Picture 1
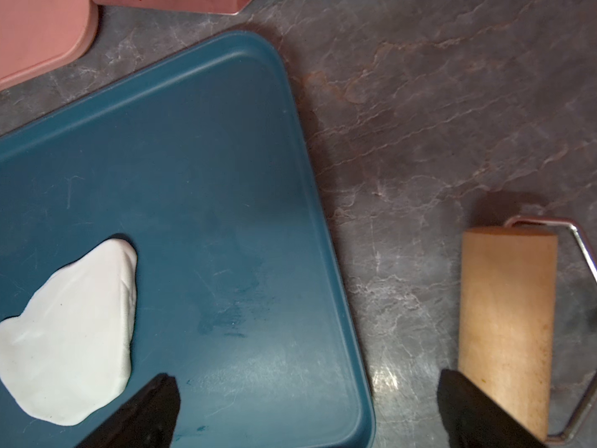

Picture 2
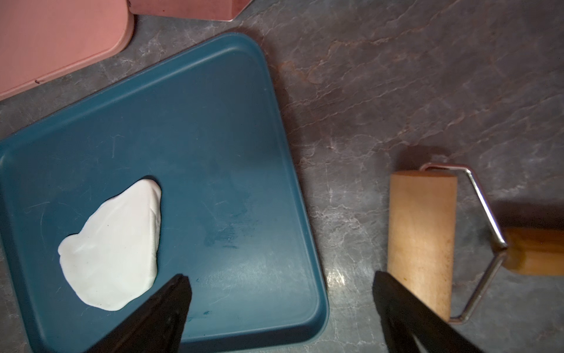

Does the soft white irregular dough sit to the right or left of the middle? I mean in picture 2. left
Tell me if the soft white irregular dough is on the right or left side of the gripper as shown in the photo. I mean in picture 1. left
